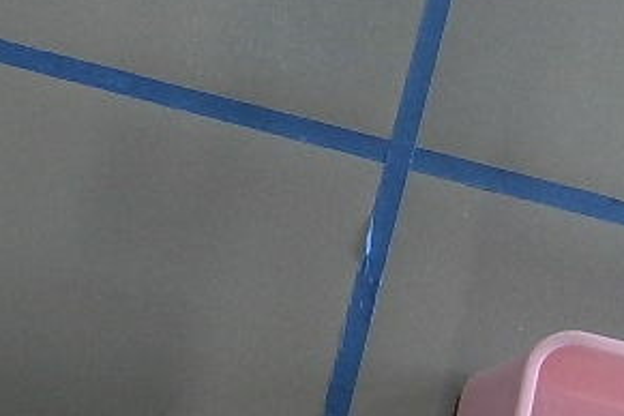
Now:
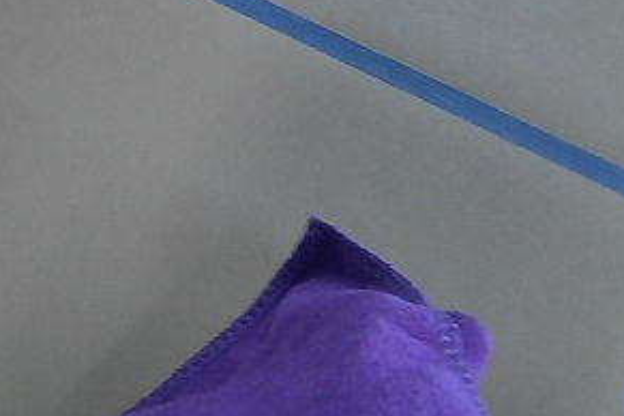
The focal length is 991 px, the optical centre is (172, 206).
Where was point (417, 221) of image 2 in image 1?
[107, 204]
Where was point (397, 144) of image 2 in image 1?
[77, 134]
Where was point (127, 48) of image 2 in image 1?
out of view
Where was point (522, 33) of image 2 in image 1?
[177, 3]
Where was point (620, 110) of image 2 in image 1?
[280, 58]
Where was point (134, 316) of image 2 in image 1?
out of view
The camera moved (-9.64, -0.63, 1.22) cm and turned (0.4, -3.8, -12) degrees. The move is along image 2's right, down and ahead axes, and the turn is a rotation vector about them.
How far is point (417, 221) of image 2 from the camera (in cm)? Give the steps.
Same point in image 1: (107, 204)
Lens distortion: small
Without the rotation = (107, 204) rotated by (-0.4, 3.8, 12) degrees = (173, 204)
Parallax in x = 173 - 417 = -244 px
Pixels from centre = 173 - 172 = 1 px
Depth = (focal length × move right - pixels from centre × move ahead) / parallax = (991 × (-9.64) - 1 × 1.22) / (-244) = (-9553.24 - 1.22) / (-244) = -9554.46 / (-244) = 39.2 cm
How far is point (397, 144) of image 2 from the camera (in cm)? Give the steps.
Same point in image 1: (77, 134)
Lens distortion: small
Without the rotation = (77, 134) rotated by (-0.4, 3.8, 12) degrees = (159, 130)
Parallax in x = 159 - 397 = -238 px
Pixels from centre = 159 - 172 = -13 px
Depth = (focal length × move right - pixels from centre × move ahead) / parallax = (991 × (-9.64) - (-13) × 1.22) / (-238) = (-9553.24 - (-15.86)) / (-238) = -9537.38 / (-238) = 40.1 cm
